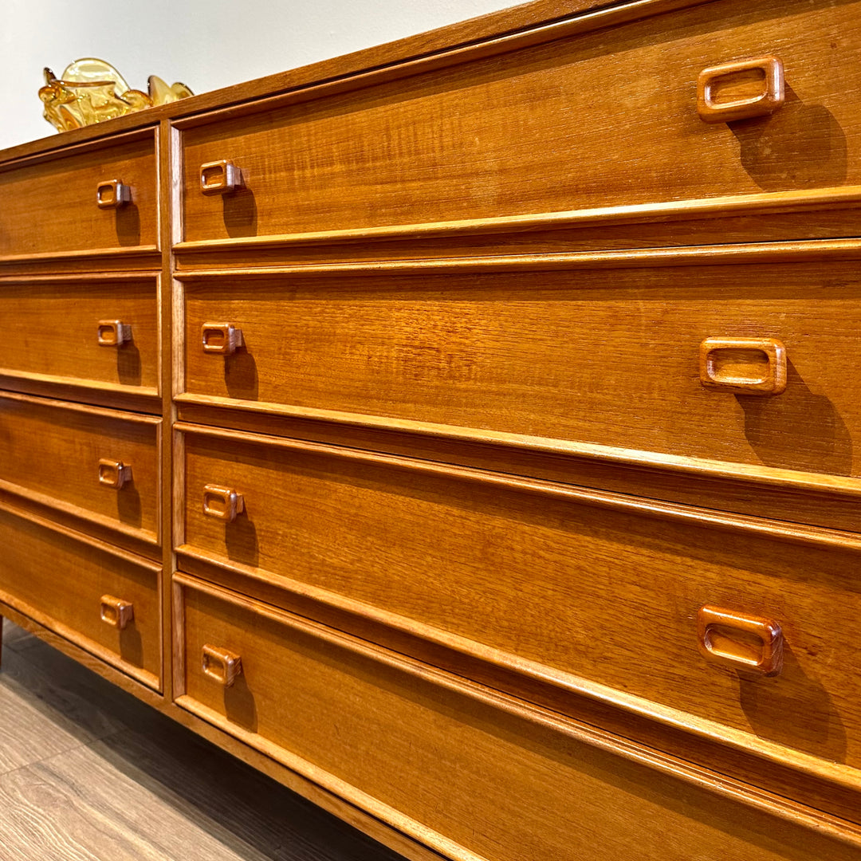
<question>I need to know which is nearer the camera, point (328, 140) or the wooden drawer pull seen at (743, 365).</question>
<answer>The wooden drawer pull seen at (743, 365)</answer>
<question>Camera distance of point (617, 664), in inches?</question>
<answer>29.9 inches</answer>
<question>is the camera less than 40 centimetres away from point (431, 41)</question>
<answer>Nope</answer>
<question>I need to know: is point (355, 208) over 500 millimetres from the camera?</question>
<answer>Yep</answer>
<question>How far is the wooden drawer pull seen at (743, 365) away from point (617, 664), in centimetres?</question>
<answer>20.8 centimetres</answer>
